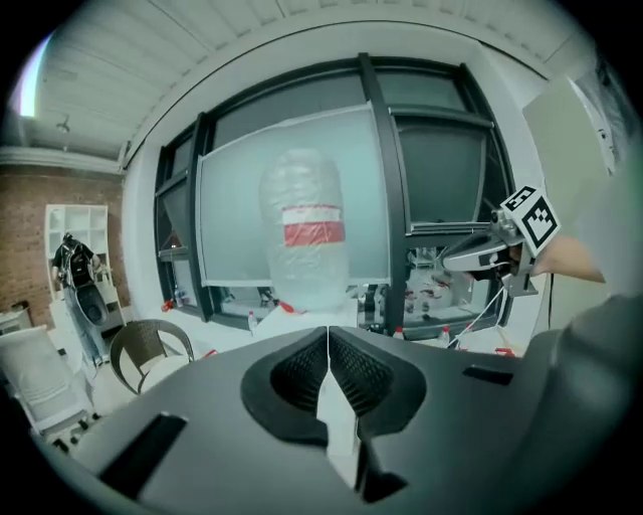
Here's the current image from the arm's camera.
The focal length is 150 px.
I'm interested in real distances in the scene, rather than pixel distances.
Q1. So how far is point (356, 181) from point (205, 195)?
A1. I get 1366 mm.

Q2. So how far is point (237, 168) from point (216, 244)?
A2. I get 695 mm.

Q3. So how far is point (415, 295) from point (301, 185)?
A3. I get 1088 mm.

